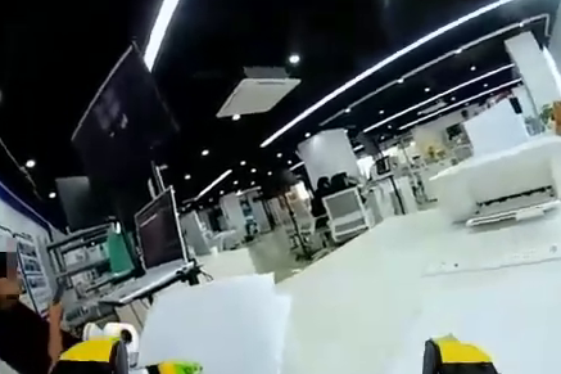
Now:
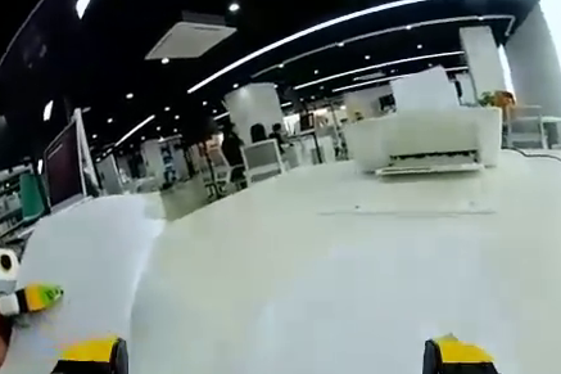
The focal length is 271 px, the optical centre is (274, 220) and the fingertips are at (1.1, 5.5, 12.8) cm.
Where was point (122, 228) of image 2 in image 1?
[253, 305]
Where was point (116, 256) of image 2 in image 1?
[254, 335]
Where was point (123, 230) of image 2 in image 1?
[255, 307]
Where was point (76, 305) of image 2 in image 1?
out of view
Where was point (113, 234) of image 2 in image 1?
[244, 311]
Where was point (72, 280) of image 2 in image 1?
[207, 355]
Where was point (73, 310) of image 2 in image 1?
out of view
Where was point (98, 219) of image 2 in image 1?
[229, 299]
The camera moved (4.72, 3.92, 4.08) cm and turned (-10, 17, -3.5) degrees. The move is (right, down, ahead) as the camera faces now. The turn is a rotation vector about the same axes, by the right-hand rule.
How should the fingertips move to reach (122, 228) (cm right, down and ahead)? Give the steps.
In image 1: (253, 305)
Lens distortion: too large to triangulate
Estimated depth ≈ 26.4 cm
Right of the camera ≈ -16.6 cm
Down from the camera ≈ 0.8 cm
Offset = (right, down, depth) - fingertips = (-16.6, 0.8, 26.4) - (1.1, 5.5, 12.8) = (-17.7, -4.7, 13.6) cm
Is that point where the fingertips would close? no
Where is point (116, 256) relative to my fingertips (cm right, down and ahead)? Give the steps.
In image 1: (254, 335)
Lens distortion: too large to triangulate
Estimated depth ≈ 24.1 cm
Right of the camera ≈ -16.1 cm
Down from the camera ≈ 3.6 cm
Offset = (right, down, depth) - fingertips = (-16.1, 3.6, 24.1) - (1.1, 5.5, 12.8) = (-17.2, -1.9, 11.3) cm
Is that point where the fingertips would close? no
